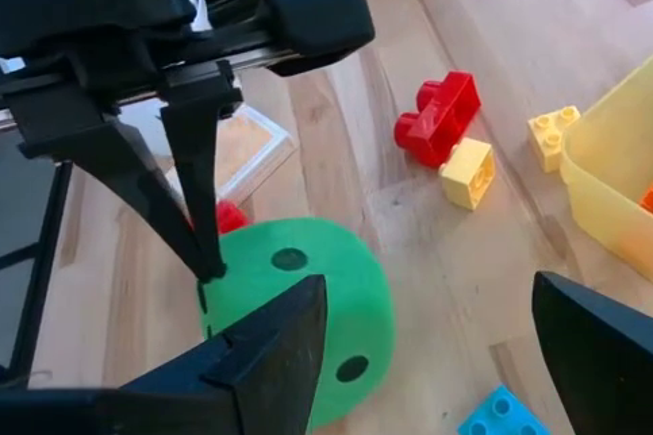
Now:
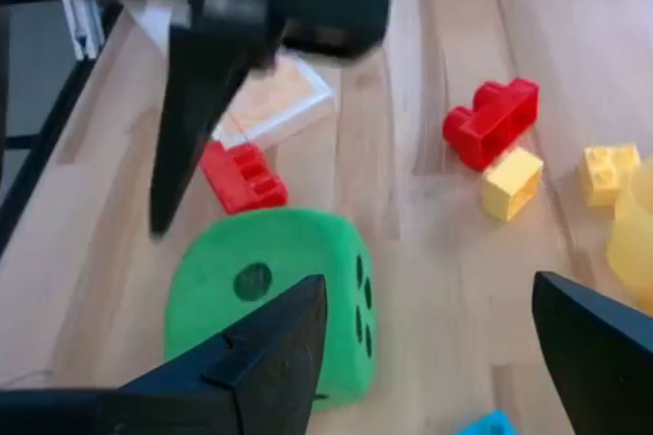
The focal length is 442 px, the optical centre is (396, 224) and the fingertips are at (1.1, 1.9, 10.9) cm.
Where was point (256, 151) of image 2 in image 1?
[232, 206]
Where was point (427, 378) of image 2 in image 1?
[433, 372]
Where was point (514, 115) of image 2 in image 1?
[456, 107]
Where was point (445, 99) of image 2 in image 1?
[393, 108]
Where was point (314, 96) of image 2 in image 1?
[273, 140]
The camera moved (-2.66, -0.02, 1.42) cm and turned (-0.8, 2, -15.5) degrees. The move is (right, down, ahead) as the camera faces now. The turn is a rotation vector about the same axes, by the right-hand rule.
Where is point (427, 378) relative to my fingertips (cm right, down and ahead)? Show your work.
In image 1: (433, 372)
Lens distortion: small
Corrected for the turn = (433, 372) rotated by (0.8, -2, 15.5) degrees = (378, 368)
Disparity in x = 378 − 427 = -49 px
Pixels from centre = 378 − 396 = -18 px
Depth = (focal length × move right − pixels from centre × move ahead) ÷ disparity = (442 × (-2.66) − (-18) × 1.42) ÷ (-49) = (-1175.72 − (-25.56)) ÷ (-49) = -1150.16 ÷ (-49) = 23.5 cm
Right of the camera = (x − centre x) × depth ÷ focal length = (427 − 396) × 23.5 ÷ 442 = 1.6 cm
Down from the camera = (y − centre y) × depth ÷ focal length = (378 − 224) × 23.5 ÷ 442 = 8.2 cm
From the fingertips = (right, down, depth) − fingertips = (1.6, 8.2, 23.5) − (1.1, 1.9, 10.9) = (0.5, 6.3, 12.6) cm
Between the fingers? no
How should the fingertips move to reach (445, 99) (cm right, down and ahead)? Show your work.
In image 1: (393, 108)
Lens distortion: small
Corrected for the turn = (393, 108) rotated by (0.8, -2, 15.5) degrees = (410, 103)
Disparity in x = 410 − 445 = -35 px
Pixels from centre = 410 − 396 = 14 px
Depth = (focal length × move right − pixels from centre × move ahead) ÷ disparity = (442 × (-2.66) − 14 × 1.42) ÷ (-35) = (-1175.72 − 19.88) ÷ (-35) = -1195.6 ÷ (-35) = 34.2 cm
Right of the camera = (x − centre x) × depth ÷ focal length = (445 − 396) × 34.2 ÷ 442 = 3.8 cm
Down from the camera = (y − centre y) × depth ÷ focal length = (99 − 224) × 34.2 ÷ 442 = -9.7 cm
From the fingertips = (right, down, depth) − fingertips = (3.8, -9.7, 34.2) − (1.1, 1.9, 10.9) = (2.7, -11.6, 23.3) cm
Between the fingers? no
